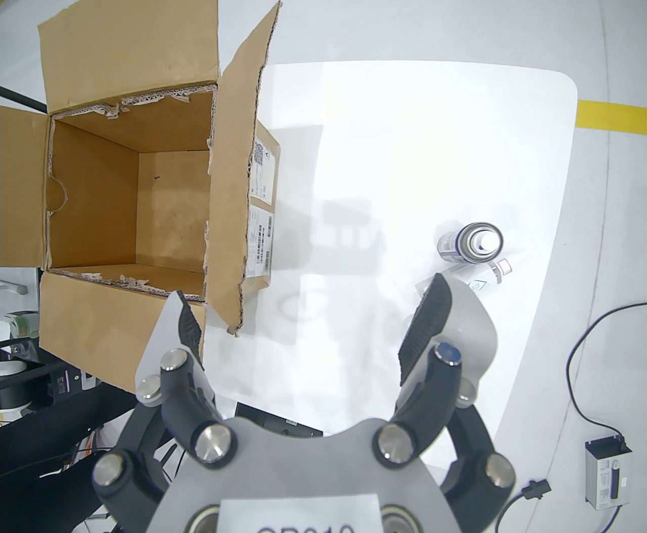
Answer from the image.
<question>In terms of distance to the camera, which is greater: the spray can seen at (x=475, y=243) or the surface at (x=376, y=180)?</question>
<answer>The surface at (x=376, y=180)</answer>
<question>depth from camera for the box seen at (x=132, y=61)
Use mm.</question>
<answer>265 millimeters</answer>
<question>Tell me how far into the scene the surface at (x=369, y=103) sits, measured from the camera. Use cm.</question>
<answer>35.6 centimeters</answer>
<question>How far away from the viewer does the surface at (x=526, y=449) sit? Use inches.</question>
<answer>30.8 inches</answer>
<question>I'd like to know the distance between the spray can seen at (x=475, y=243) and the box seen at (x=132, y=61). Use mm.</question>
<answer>434 millimeters</answer>
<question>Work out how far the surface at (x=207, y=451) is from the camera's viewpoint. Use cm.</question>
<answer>5.4 centimeters</answer>
